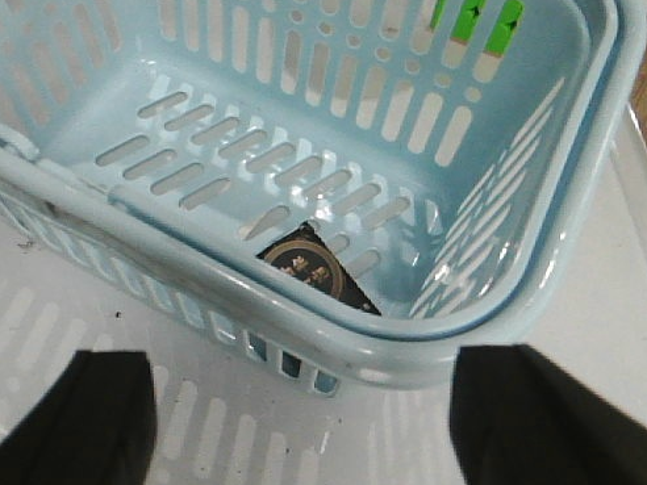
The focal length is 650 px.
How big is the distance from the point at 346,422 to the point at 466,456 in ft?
0.902

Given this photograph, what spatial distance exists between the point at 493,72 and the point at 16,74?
266mm

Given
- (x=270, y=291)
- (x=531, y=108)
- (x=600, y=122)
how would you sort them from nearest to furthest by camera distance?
1. (x=270, y=291)
2. (x=600, y=122)
3. (x=531, y=108)

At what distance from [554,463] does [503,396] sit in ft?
0.044

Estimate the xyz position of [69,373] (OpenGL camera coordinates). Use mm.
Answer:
(-39, -20, -99)

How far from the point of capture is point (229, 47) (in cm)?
42.8

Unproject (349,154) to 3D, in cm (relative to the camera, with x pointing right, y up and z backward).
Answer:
(1.7, 6.0, -44.2)

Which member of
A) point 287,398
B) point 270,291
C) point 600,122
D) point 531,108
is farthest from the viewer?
point 287,398

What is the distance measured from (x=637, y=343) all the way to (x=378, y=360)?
11.15 inches

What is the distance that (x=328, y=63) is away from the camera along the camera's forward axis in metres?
0.402

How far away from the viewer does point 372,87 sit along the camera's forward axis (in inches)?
16.17

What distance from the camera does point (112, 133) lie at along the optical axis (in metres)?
0.430

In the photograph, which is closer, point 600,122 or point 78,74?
point 600,122

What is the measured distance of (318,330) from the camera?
192 millimetres

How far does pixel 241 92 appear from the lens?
451mm

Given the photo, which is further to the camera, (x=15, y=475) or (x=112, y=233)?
(x=112, y=233)

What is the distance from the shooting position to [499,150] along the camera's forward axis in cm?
35.7

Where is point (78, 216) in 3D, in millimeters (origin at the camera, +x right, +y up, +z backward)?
(-79, 8, -204)

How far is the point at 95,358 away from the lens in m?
0.104

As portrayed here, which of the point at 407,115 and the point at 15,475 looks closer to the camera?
the point at 15,475

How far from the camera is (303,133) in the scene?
0.446 meters

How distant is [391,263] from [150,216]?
22.7cm

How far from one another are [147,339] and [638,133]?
373 millimetres
